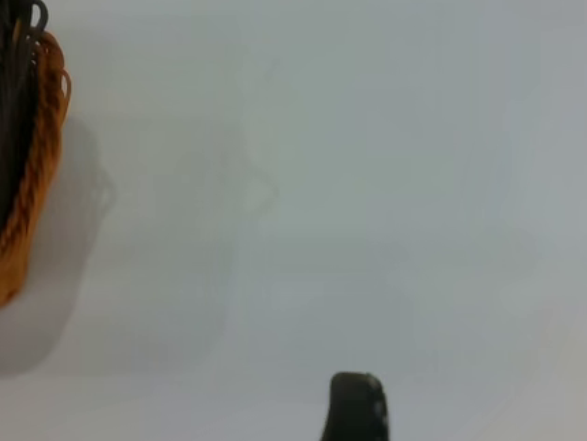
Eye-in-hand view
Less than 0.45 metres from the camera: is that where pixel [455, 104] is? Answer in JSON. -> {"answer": false}
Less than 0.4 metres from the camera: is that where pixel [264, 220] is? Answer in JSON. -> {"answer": false}
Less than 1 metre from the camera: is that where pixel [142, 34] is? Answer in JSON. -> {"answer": true}
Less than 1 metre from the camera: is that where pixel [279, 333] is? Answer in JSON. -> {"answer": true}
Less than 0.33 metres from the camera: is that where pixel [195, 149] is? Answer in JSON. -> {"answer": false}
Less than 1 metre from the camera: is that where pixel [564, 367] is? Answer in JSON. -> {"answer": true}
